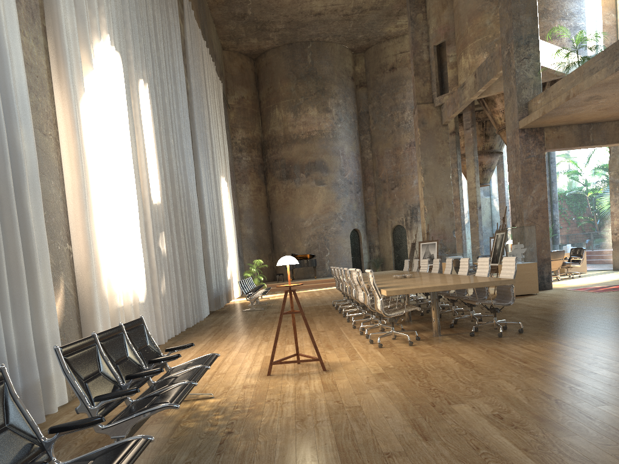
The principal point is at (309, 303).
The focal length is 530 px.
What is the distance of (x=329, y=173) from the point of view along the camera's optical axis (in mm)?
25767

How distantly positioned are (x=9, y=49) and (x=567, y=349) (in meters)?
6.06

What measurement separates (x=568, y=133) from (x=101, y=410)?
12738 millimetres

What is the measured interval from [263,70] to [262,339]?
21.4 m

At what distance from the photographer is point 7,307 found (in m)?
4.06

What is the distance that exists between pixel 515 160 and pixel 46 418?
38.6 ft

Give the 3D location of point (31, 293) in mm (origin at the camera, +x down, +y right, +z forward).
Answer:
(-84, -2374, 4541)

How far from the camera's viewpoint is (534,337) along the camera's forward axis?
6.67 m

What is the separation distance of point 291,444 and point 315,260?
21.5m

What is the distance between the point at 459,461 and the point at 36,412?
3353mm

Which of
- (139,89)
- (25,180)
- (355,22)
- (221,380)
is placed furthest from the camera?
(355,22)

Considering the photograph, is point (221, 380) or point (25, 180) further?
point (221, 380)

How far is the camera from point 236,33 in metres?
23.6

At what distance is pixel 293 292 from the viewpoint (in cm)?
587

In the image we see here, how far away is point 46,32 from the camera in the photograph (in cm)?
567

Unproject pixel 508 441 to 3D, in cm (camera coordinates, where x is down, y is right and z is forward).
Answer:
(84, 122, 325)

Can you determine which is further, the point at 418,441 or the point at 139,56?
the point at 139,56

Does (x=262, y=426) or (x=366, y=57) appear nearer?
(x=262, y=426)

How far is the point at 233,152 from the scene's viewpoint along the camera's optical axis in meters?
25.7

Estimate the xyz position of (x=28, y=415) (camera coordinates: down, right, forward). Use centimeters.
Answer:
(55, -137, 259)

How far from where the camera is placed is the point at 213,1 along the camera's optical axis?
20.6 m

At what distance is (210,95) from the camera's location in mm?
17464

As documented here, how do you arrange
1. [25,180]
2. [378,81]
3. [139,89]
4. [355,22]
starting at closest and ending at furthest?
[25,180] < [139,89] < [355,22] < [378,81]
